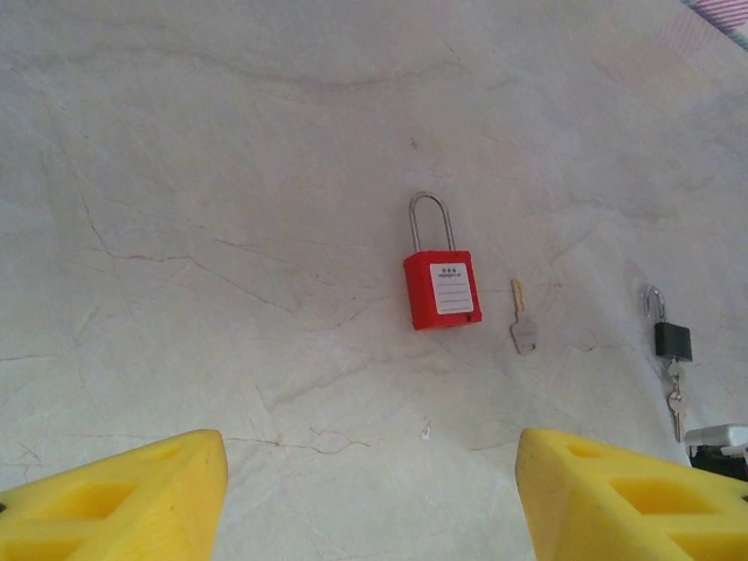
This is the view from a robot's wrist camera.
Suppose a check flags an error unless the loose key at pixel x=521, y=321 sits left of the gripper from the camera's view. Would the check pass?
[A] no
[B] yes
Answer: [A]
Suppose the image is cut down the middle and the two halves trade places. Would the small black padlock at pixel x=672, y=341 then sit in the left-hand half?
[A] yes
[B] no
Answer: [A]
As a shutter curtain closes across the frame starting from the right, which is hidden last, the loose key at pixel x=521, y=321 or the small black padlock at pixel x=672, y=341?
[A] the loose key
[B] the small black padlock
Answer: [A]
